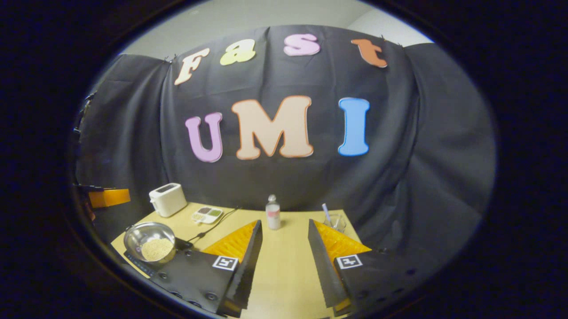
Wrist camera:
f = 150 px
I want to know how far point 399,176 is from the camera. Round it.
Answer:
Approx. 65 cm
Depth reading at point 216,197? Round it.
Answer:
Approx. 80 cm
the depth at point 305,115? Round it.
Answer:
Approx. 65 cm
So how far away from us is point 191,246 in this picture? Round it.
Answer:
Approx. 37 cm
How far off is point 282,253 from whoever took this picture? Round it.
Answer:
Approx. 43 cm
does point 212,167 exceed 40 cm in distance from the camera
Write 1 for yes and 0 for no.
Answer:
1
